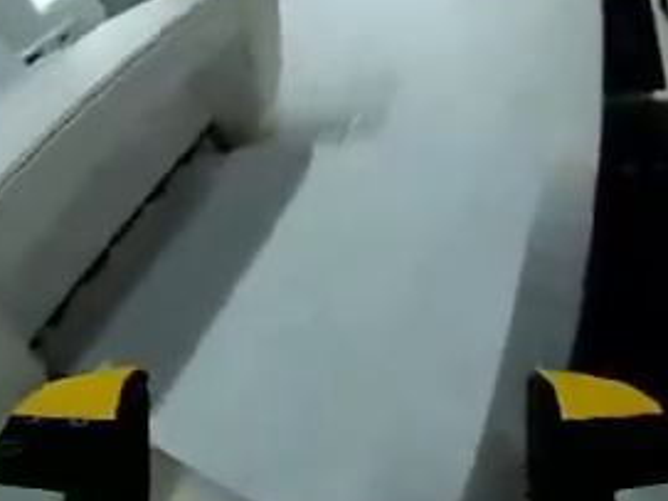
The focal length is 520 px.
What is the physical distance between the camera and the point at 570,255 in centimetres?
23.4

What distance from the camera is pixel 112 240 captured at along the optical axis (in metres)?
0.37

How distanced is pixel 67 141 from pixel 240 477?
0.581 feet

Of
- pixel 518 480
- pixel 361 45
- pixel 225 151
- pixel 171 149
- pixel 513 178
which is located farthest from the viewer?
pixel 361 45

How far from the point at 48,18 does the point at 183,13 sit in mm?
4552

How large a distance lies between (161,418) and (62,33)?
3886mm

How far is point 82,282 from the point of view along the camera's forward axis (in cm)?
35.7

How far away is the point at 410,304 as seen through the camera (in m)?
0.21

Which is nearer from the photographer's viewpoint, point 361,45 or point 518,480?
point 518,480

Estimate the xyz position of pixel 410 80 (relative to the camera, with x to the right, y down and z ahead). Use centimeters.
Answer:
(6.5, -14.1, 41.5)

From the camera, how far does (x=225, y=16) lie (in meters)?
0.32

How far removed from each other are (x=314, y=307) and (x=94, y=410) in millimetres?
149

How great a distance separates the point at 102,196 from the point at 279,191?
0.409 feet

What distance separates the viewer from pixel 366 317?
218mm

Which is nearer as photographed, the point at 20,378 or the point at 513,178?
the point at 513,178

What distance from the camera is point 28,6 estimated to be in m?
3.69

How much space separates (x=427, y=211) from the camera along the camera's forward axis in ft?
0.78

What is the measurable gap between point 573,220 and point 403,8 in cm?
38.9

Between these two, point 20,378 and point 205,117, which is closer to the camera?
point 20,378

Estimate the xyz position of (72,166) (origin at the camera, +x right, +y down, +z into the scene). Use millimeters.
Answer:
(-134, -38, 241)

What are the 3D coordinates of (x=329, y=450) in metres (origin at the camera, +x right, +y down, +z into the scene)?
(-0.002, 0.074, 0.182)

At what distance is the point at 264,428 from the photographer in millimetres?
201

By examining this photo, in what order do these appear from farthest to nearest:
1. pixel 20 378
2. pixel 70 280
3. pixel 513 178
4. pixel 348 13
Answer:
pixel 348 13
pixel 70 280
pixel 20 378
pixel 513 178
